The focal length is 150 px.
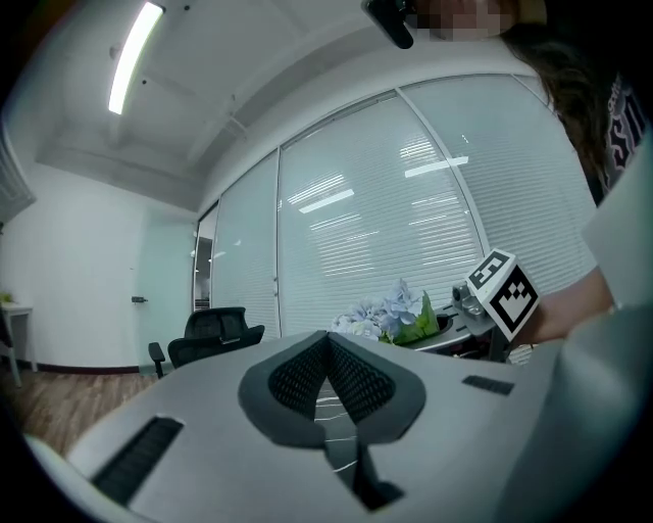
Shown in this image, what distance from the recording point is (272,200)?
1.124 metres

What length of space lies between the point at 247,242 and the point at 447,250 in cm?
134.2

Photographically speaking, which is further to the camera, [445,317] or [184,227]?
[184,227]

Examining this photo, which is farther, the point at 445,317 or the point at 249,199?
the point at 249,199

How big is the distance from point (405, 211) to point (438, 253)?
243 millimetres

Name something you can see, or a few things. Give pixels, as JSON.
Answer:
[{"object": "flowers", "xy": [394, 311]}]

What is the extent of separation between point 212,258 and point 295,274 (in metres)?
1.282

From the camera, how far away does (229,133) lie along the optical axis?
5.884 feet

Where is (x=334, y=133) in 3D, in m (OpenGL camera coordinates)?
(0.054, 0.948, -0.958)

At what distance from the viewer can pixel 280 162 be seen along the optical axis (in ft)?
3.891

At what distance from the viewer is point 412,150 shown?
0.674m

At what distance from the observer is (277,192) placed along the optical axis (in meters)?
1.105

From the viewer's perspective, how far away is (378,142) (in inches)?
30.69

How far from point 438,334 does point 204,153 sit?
3501 mm

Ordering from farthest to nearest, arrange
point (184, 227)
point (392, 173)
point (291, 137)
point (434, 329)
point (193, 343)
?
point (184, 227) > point (291, 137) > point (392, 173) > point (193, 343) > point (434, 329)

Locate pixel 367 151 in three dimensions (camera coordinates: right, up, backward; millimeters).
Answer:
(248, 657, -803)

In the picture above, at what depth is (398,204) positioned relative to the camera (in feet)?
2.236

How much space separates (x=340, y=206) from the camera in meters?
0.833
